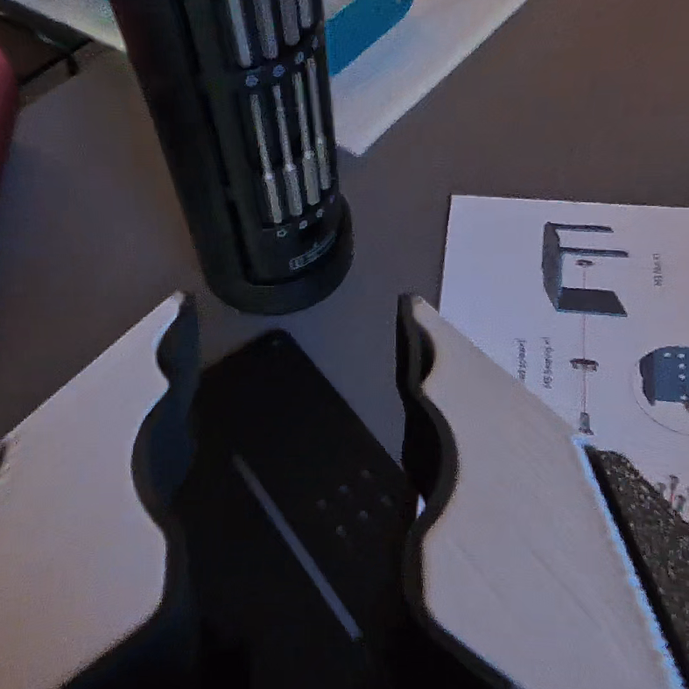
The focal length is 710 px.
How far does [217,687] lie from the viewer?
0.176 meters

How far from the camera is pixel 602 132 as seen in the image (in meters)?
0.288

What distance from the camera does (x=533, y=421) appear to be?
0.329 feet

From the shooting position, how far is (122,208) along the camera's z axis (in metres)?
0.281

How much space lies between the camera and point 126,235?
0.272m

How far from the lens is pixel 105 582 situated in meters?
0.072

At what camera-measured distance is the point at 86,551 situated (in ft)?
0.248

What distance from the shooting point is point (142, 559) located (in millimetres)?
75
